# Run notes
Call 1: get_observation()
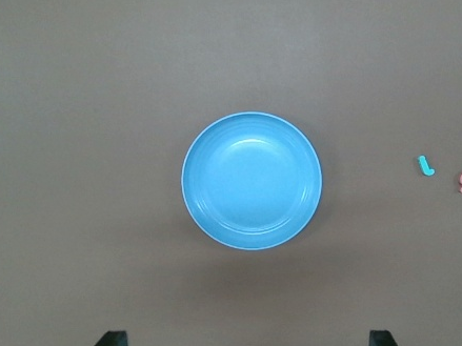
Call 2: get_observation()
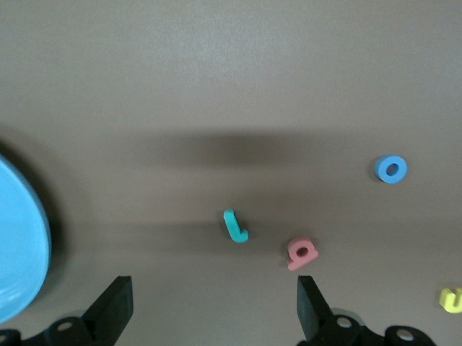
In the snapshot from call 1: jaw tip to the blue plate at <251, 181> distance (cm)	43.4
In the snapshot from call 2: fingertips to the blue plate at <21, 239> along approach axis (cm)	8.6
